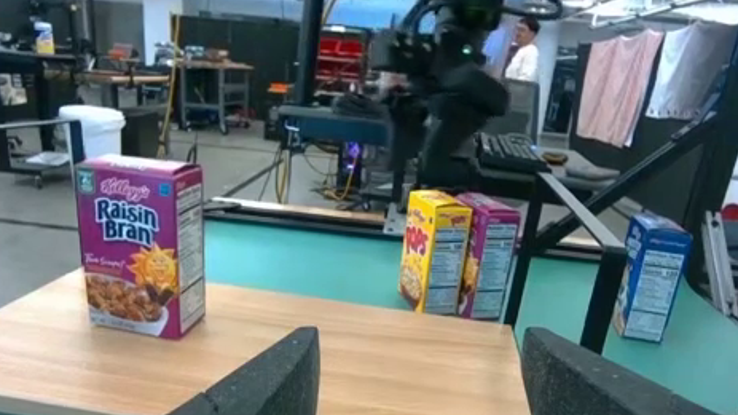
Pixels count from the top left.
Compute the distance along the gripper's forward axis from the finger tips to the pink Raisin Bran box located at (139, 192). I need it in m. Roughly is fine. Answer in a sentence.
Counting only the direction the gripper points, the pink Raisin Bran box located at (139, 192) is ahead of the jaw tips by 0.23 metres.
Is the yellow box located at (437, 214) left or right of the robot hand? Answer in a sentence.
The yellow box located at (437, 214) lies to the gripper's right.
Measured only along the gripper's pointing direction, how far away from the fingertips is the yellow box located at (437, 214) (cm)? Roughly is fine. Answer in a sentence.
The along-axis distance from the fingertips to the yellow box located at (437, 214) works out to 38 centimetres.
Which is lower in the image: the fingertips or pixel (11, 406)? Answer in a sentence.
In the image, pixel (11, 406) appears lower than the fingertips.
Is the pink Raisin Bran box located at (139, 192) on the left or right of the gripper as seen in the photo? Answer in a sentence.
Relative to my fingers, the pink Raisin Bran box located at (139, 192) is on my left.
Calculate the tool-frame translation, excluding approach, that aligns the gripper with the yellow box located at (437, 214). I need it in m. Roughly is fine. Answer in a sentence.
It's 0.05 metres to the right and 0.07 metres down in the gripper's frame.
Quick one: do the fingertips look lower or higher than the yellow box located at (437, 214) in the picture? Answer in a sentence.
The fingertips are lower in the picture.
